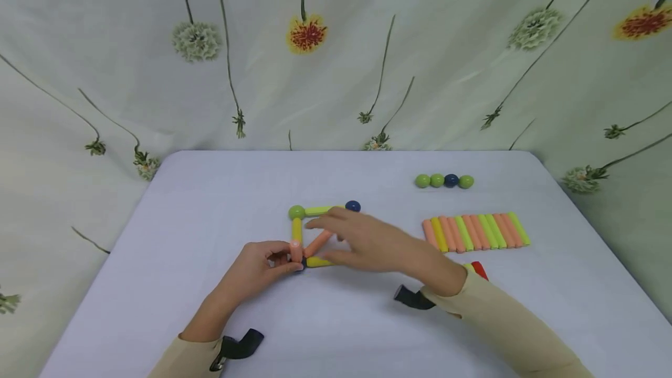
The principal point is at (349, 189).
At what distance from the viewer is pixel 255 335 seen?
38.4 centimetres

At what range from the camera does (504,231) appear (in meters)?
0.537

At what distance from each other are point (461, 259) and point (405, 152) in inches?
12.85

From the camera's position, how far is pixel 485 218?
560 millimetres

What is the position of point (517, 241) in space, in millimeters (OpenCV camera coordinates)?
(349, 119, 526)

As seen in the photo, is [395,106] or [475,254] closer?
[475,254]

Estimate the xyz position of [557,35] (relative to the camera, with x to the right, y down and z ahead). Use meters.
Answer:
(0.382, -0.312, 0.464)

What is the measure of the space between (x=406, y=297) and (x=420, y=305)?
0.072 ft

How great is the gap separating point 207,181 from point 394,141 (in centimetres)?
48.1

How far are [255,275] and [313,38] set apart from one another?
44.3cm

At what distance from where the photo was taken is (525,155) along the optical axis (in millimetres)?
720

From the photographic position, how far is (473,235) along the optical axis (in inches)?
20.83

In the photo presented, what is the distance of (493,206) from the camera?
605 mm

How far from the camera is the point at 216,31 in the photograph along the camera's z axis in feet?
1.404

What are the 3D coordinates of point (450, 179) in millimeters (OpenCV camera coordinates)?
(245, -27, 614)

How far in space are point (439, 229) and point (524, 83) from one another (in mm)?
391

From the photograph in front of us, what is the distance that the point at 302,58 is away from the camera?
466 millimetres

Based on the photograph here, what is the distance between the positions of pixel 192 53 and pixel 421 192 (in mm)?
557

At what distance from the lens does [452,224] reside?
54.4cm
